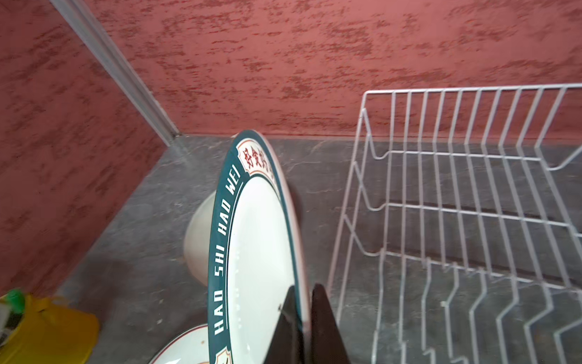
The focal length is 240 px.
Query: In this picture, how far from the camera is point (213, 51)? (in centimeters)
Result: 48.3 centimeters
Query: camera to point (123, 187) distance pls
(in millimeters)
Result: 641 millimeters
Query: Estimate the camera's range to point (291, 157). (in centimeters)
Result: 54.2 centimeters
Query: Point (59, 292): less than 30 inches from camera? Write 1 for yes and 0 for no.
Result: 1
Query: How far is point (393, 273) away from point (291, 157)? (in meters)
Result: 0.300 meters
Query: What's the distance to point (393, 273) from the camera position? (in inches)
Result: 13.8 inches
